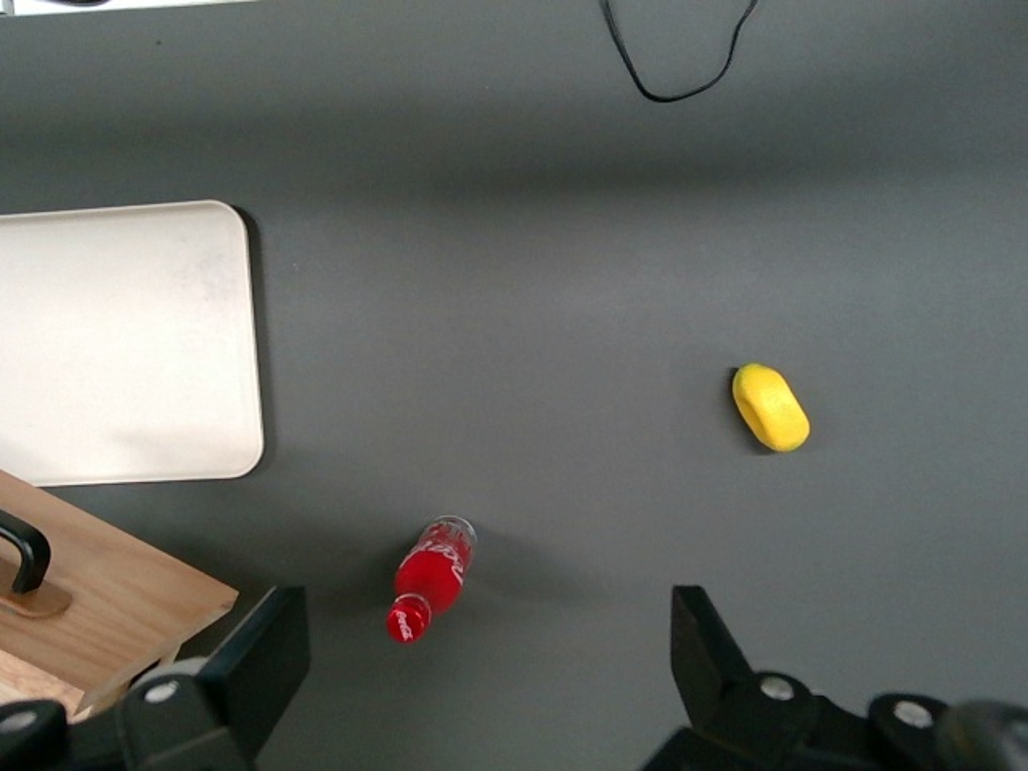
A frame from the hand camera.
Would a person carrying the red soda bottle over to the yellow lemon have to move it toward the right or the left side of the photo?
=> right
Is the width of the yellow lemon greater than 0.7 in? Return a boolean.
=> true
Where is the red soda bottle vertically in the frame compared to the yellow lemon, up or down?
=> down
